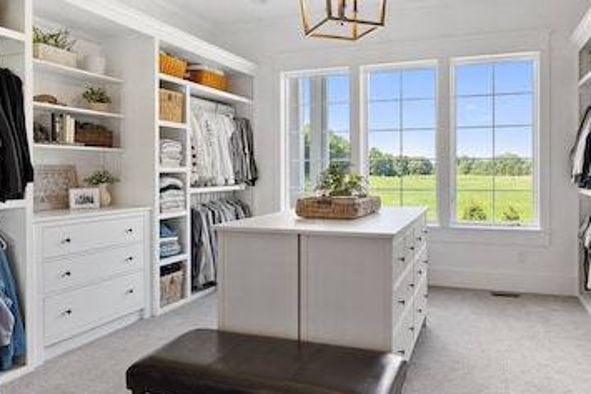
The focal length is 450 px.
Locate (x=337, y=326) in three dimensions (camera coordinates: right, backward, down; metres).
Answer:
(0.20, -2.08, 0.58)

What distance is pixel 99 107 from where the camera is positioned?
3.61 meters

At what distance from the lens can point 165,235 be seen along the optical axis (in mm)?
3833

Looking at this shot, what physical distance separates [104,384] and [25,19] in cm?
206

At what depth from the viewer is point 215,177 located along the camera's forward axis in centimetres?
442

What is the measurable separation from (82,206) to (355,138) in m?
2.55

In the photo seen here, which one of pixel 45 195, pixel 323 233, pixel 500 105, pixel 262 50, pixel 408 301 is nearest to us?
pixel 323 233

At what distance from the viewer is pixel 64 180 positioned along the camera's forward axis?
358cm

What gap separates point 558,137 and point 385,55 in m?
1.79

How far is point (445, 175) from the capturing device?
4.25 m

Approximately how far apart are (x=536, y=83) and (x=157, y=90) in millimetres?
3298

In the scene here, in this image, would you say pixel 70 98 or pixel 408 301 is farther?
pixel 70 98

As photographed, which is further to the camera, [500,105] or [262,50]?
[262,50]

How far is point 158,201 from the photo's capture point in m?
3.68

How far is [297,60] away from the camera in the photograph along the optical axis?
4738 mm

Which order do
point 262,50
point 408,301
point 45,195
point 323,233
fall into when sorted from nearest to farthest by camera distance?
1. point 323,233
2. point 408,301
3. point 45,195
4. point 262,50

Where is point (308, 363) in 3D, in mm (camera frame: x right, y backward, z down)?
(63, -1808, 639)

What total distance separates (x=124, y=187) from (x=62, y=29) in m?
1.24

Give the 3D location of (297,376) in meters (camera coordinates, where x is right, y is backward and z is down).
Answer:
(0.02, -1.70, 0.65)

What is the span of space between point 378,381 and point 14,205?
2184 millimetres

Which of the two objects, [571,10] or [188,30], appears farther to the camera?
[188,30]

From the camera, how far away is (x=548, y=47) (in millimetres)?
3758

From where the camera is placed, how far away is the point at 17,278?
8.92 feet
